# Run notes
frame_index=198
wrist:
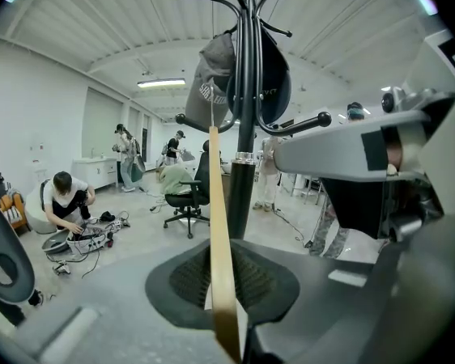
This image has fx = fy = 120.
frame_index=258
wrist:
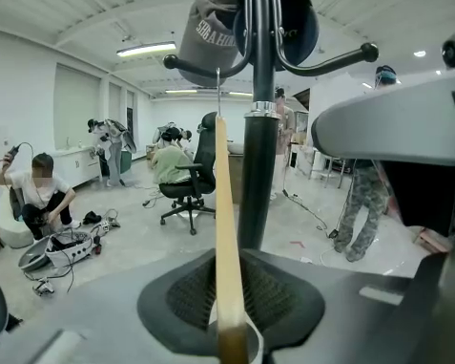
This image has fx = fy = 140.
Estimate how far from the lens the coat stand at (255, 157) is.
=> 21 cm.
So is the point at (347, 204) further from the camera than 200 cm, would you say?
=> No.
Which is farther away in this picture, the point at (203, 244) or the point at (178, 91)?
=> The point at (178, 91).
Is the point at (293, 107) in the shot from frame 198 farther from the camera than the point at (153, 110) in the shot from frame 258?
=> No.
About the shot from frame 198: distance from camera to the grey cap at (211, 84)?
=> 22 cm.
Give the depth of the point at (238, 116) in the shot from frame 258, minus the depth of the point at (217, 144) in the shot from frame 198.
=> 439 cm.
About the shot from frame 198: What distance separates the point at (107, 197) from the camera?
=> 193 cm.
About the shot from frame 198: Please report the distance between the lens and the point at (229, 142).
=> 455 cm.
